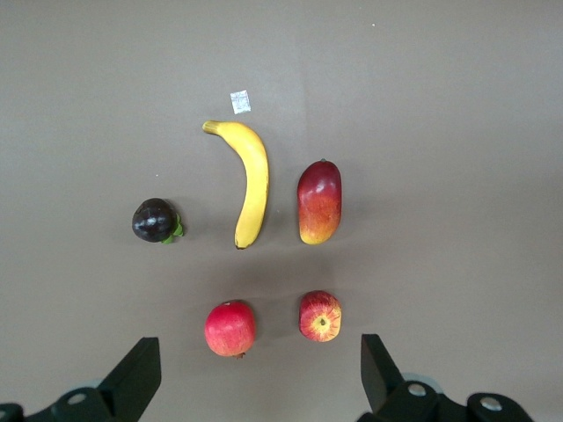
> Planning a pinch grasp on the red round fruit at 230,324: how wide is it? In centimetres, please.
7.4cm.
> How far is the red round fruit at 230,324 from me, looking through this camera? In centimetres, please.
49.0cm.
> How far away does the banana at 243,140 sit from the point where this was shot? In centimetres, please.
47.1cm.
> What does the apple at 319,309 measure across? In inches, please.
2.4in.
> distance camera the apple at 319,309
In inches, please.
19.4in.
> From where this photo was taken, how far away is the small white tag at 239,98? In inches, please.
19.2in.
